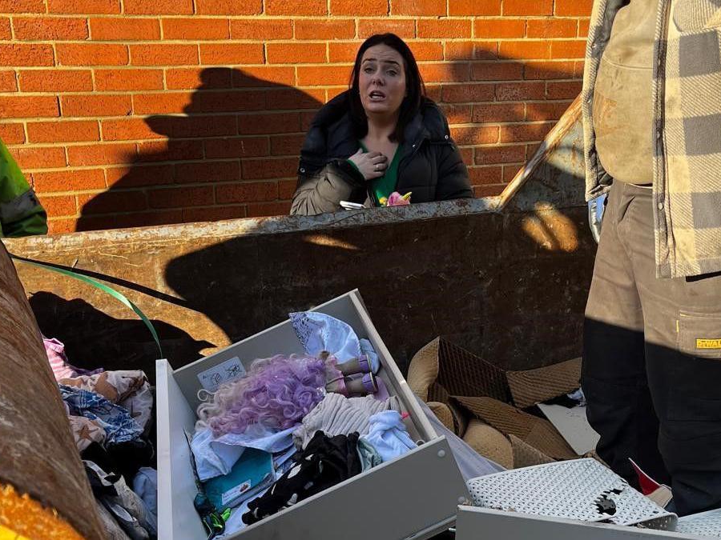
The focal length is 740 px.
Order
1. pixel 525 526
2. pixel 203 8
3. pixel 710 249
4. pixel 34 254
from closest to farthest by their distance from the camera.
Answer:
pixel 525 526
pixel 710 249
pixel 34 254
pixel 203 8

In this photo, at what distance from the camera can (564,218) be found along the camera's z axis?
3336 mm

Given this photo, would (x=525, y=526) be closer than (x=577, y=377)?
Yes

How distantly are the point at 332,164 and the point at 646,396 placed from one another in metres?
1.92

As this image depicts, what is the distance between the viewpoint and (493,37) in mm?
4672

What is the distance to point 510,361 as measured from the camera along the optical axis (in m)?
3.48

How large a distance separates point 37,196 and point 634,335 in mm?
3339

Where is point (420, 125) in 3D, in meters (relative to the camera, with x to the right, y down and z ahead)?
(0.31, -0.75, 3.83)

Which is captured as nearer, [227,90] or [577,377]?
[577,377]

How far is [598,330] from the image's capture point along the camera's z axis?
92.0 inches

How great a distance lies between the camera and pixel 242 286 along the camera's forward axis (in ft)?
10.3

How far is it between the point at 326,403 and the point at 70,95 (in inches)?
111

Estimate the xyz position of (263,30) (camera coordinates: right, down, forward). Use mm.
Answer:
(-557, -1394, 4323)

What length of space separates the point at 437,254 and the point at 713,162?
153 centimetres

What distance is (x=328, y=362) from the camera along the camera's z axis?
2356mm

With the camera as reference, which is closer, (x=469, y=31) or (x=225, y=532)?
(x=225, y=532)

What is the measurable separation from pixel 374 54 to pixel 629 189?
2.04 meters

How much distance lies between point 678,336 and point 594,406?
21.3 inches

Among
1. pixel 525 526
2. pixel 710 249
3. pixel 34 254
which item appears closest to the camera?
pixel 525 526

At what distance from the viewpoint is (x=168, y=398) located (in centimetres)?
226

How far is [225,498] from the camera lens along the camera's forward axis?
199cm

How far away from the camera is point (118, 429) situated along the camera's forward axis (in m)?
2.46

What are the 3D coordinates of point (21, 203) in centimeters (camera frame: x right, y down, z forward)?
(-152, -30, 343)
